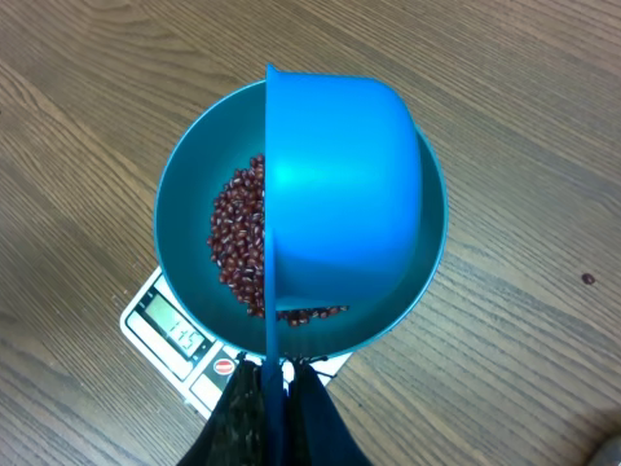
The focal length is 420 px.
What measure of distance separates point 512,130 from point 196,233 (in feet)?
0.853

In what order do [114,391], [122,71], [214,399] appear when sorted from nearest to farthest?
[214,399] < [114,391] < [122,71]

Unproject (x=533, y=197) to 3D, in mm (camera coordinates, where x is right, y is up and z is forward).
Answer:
(170, 27, 329)

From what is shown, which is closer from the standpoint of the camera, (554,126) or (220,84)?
(554,126)

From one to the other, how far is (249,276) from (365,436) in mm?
145

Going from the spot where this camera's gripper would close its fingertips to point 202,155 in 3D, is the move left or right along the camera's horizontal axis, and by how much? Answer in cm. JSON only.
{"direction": "left", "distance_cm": 6.6}

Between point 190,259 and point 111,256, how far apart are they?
12.2 cm

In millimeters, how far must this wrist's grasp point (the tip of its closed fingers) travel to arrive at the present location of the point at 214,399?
235

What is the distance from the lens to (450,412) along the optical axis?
0.992 feet

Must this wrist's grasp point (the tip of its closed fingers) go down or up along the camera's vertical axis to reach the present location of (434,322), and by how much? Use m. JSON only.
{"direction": "down", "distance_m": 0.032}

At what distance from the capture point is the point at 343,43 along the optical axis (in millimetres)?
372

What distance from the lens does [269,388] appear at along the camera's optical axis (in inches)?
2.98

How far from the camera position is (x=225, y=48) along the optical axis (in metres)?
0.382

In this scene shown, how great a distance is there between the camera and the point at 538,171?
13.11 inches

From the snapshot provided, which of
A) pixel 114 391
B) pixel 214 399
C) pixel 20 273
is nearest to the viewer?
pixel 214 399

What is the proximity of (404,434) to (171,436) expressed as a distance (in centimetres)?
17.4

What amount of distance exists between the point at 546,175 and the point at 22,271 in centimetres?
44.3

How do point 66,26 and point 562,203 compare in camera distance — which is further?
point 66,26

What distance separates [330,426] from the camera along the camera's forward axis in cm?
6.4

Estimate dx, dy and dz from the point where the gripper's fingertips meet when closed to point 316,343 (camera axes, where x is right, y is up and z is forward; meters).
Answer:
(0.009, -0.032, 0.157)

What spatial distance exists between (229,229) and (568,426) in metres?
0.268

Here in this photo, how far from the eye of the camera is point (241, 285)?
0.281 m

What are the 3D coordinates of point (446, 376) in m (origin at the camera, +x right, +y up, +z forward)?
(0.098, -0.103, 0.308)

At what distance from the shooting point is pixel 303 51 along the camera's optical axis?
37.4 cm

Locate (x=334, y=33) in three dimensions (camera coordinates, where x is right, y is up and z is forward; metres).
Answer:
(0.021, 0.179, 0.376)

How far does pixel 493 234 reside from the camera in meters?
0.326

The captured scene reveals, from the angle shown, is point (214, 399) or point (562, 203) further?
point (562, 203)
